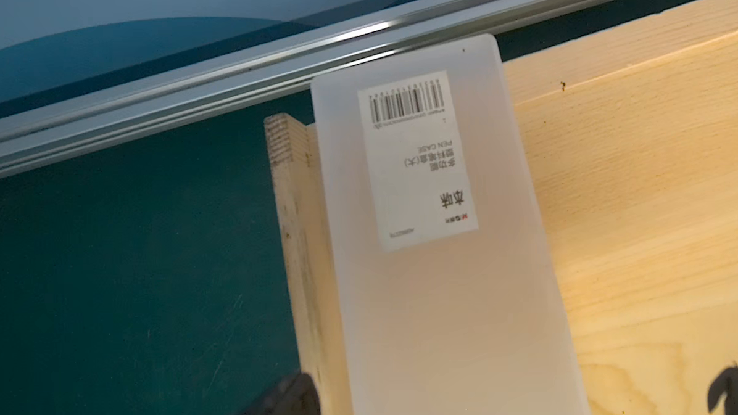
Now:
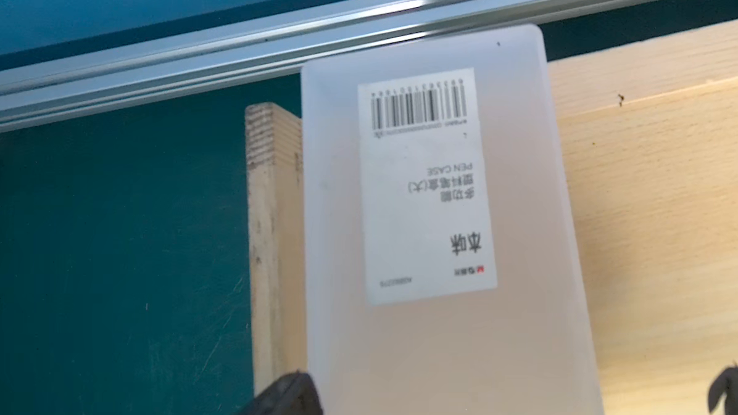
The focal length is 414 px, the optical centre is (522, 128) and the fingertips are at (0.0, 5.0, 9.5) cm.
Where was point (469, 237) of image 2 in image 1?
[454, 194]
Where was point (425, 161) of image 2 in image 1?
[415, 142]
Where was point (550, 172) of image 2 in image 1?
[511, 140]
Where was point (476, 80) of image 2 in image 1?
[448, 79]
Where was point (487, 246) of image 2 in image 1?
[468, 200]
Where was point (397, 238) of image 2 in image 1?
[399, 201]
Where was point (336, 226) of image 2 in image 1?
[352, 194]
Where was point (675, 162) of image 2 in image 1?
[609, 130]
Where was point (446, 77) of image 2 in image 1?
[426, 78]
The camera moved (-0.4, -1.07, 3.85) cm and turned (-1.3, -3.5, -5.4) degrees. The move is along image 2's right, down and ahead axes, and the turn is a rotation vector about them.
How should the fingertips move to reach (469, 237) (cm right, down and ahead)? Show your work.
In image 1: (454, 194)
Lens distortion: small
With the camera's turn undone = (454, 194) rotated by (1.3, 3.5, 5.4) degrees = (475, 178)
Parallax in y = 178 - 237 = -59 px
Pixels from centre = 178 - 128 = 50 px
Depth = (focal length · move down - pixels from centre · move ahead) / parallax = (414 · (-1.07) - 50 · 3.85) / (-59) = (-442.98 - 192.5) / (-59) = -635.48 / (-59) = 10.8 cm
Right of the camera ≈ -1.4 cm
Down from the camera ≈ 2.6 cm
Offset = (right, down, depth) - fingertips = (-1.4, 2.6, 10.8) - (0.0, 5.0, 9.5) = (-1.4, -2.4, 1.3) cm
Between the fingers? no
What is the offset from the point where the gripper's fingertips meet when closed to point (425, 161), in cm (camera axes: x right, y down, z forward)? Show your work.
In image 1: (415, 142)
Lens distortion: small
With the camera's turn undone = (415, 142) rotated by (1.3, 3.5, 5.4) degrees = (441, 124)
Parallax in y = 124 - 161 = -37 px
Pixels from centre = 124 - 128 = -4 px
Depth = (focal length · move down - pixels from centre · move ahead) / parallax = (414 · (-1.07) - (-4) · 3.85) / (-37) = (-442.98 - (-15.4)) / (-37) = -427.58 / (-37) = 11.6 cm
Right of the camera = (x - centre x) · depth / focal length = (425 - 522) · 11.6 / 414 = -2.7 cm
Down from the camera = (y - centre y) · depth / focal length = (161 - 128) · 11.6 / 414 = 0.9 cm
Offset = (right, down, depth) - fingertips = (-2.7, 0.9, 11.6) - (0.0, 5.0, 9.5) = (-2.7, -4.1, 2.1) cm
Between the fingers? no
